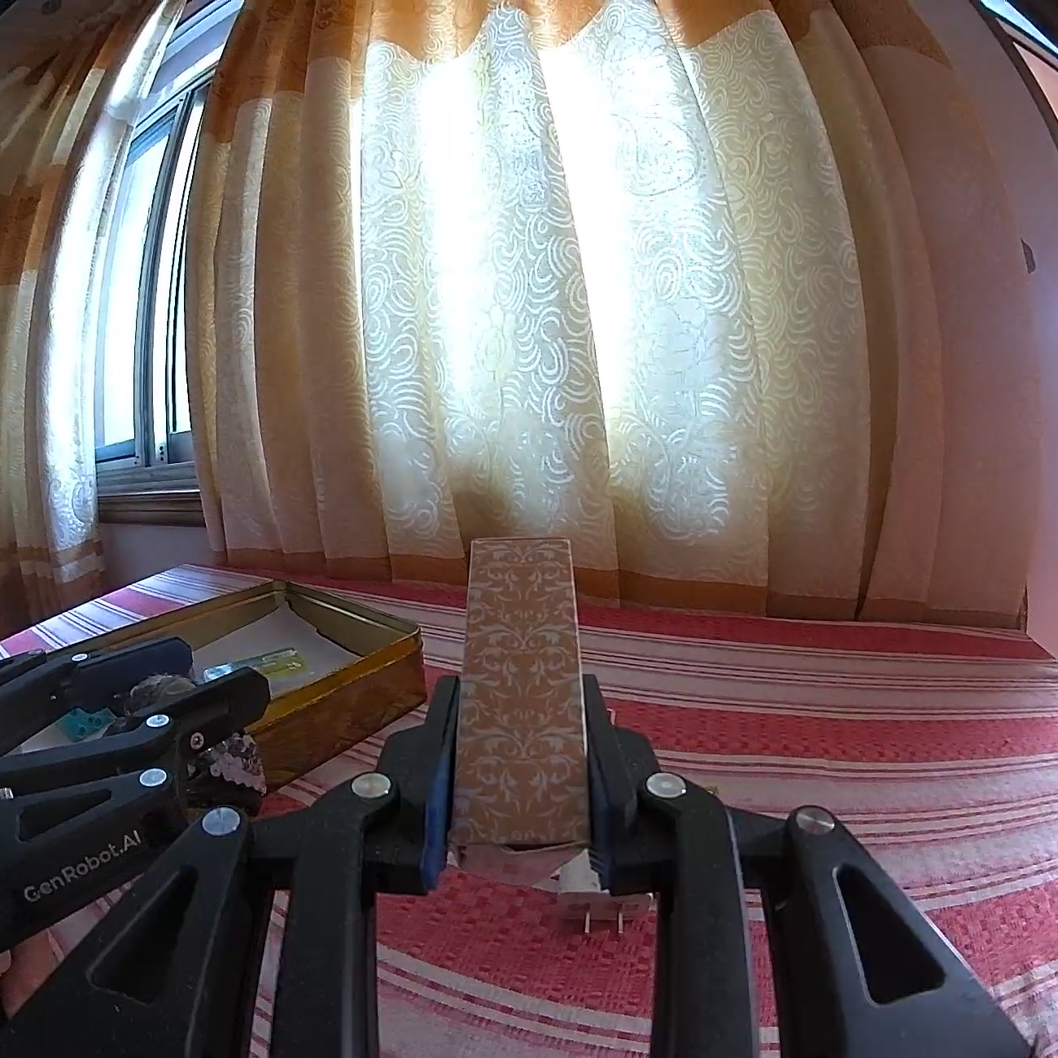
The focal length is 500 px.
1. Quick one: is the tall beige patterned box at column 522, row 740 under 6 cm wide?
yep
